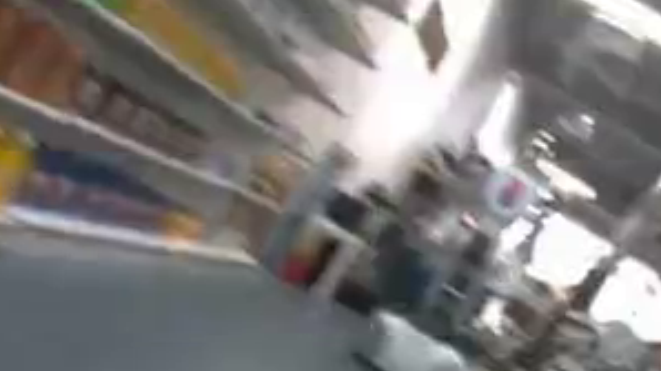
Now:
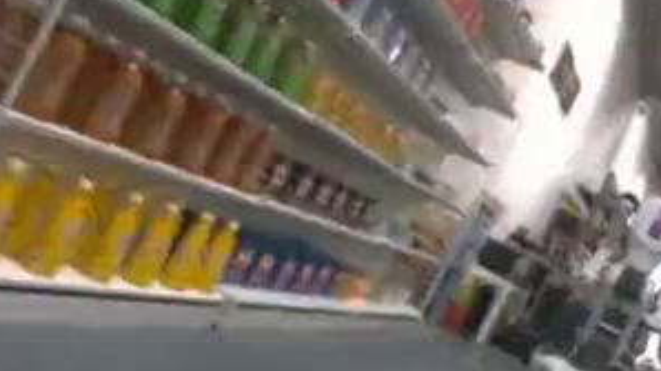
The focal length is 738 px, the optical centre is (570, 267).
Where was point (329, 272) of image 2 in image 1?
[147, 205]
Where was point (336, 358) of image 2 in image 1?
[145, 298]
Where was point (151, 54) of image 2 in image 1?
out of view
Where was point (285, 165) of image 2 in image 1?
[97, 81]
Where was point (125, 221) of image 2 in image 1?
out of view
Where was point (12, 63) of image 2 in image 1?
out of view
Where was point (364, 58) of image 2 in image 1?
out of view
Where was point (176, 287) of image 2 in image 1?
out of view
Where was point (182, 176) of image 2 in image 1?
out of view
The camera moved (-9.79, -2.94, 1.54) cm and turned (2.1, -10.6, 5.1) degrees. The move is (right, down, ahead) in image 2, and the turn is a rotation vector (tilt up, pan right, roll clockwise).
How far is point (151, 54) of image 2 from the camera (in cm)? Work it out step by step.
Same point in image 1: out of view, so can't triangulate
Depth by eye ≈ 183.7 cm
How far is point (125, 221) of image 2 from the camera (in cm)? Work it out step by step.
Same point in image 1: out of view, so can't triangulate
Depth by eye ≈ 188.9 cm
